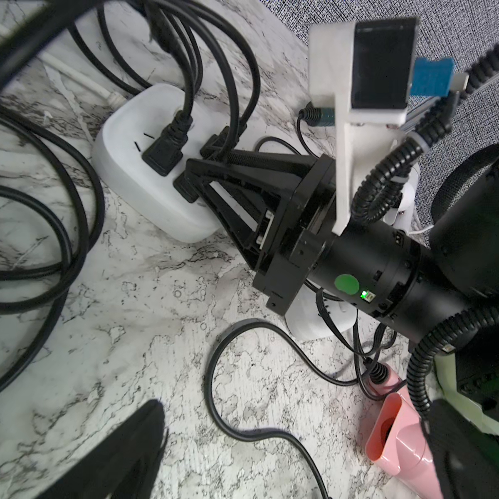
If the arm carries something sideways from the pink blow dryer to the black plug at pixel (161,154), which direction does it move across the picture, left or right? left
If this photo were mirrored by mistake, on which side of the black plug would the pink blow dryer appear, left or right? left
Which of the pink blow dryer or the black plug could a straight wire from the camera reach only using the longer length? the pink blow dryer
